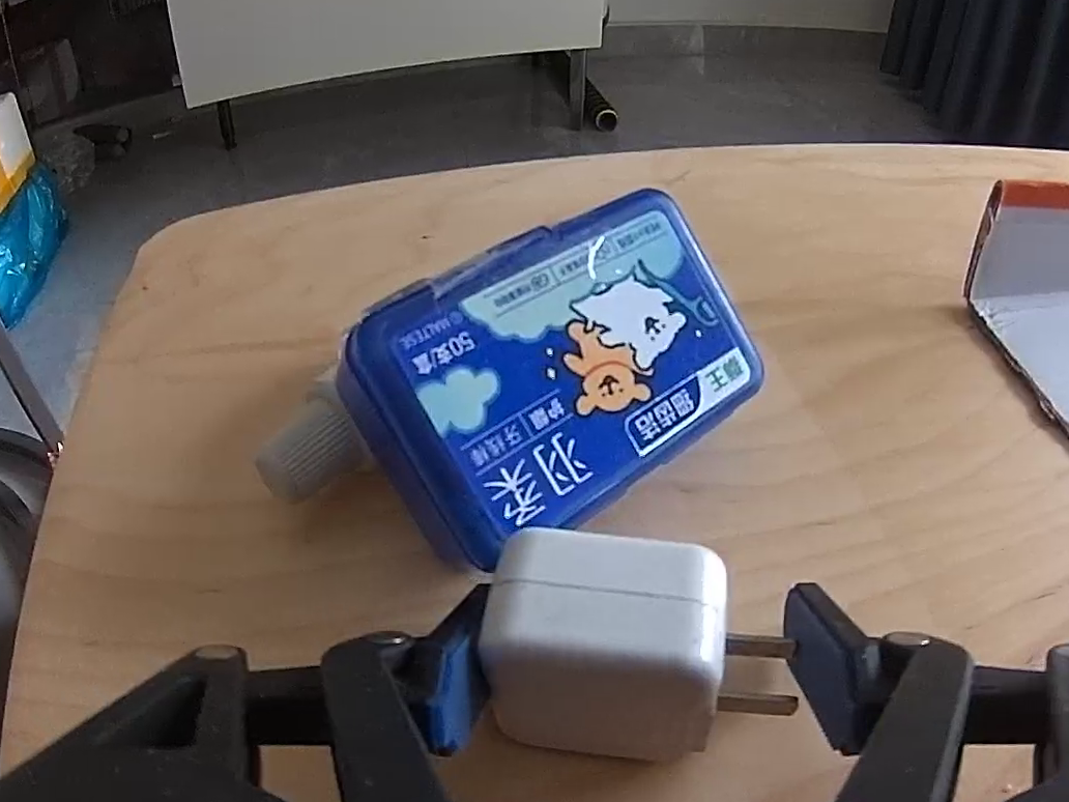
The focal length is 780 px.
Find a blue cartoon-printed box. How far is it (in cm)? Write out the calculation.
Location: (552, 368)
Edge pixels: (479, 255), (618, 498)
Size in the image = √((618 − 479)² + (498 − 255)²) = 280 px
True size ≈ 5.7 cm
Distance from the camera = focal length × true size / size in the image = 780 × 5.7 / 280 = 15.9 cm
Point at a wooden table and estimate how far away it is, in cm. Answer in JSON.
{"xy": [858, 444], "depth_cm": 20.3}
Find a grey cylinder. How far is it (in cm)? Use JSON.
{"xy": [306, 452], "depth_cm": 16.5}
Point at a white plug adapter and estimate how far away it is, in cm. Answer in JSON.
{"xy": [603, 666], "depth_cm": 11.1}
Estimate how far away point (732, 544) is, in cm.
17.9
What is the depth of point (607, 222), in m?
0.169
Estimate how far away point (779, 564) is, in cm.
17.5
